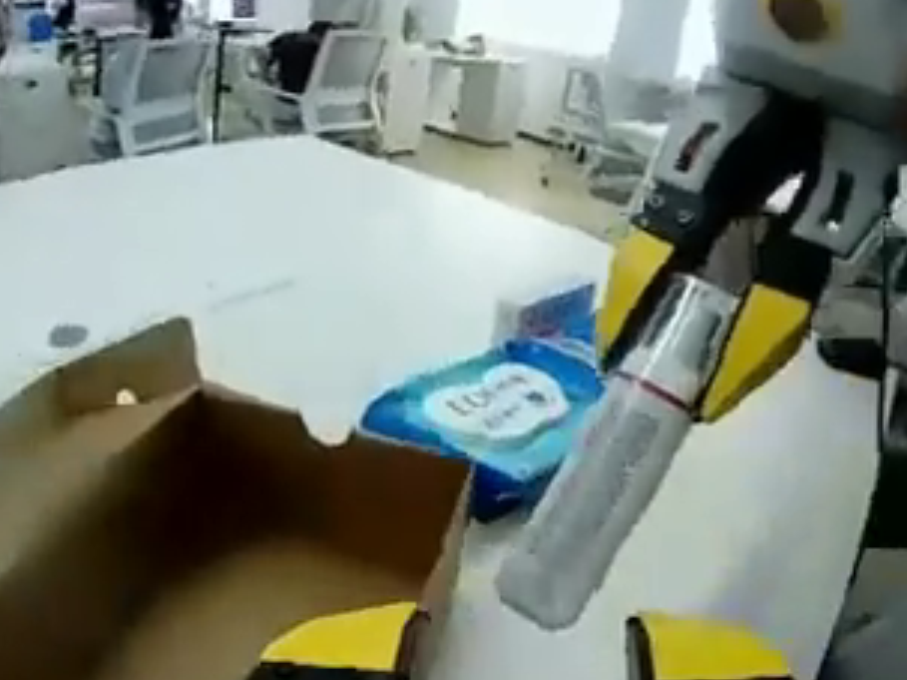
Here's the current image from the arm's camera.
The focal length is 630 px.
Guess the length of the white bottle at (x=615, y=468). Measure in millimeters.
Probably 120 millimeters.

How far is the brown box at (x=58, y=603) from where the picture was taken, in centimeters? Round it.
Looks like 19 centimeters.

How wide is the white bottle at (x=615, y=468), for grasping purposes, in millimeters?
Around 28 millimeters across.

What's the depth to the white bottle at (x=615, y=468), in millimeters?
Somewhere near 185 millimeters.

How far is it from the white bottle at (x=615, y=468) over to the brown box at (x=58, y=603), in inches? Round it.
That's roughly 9 inches.

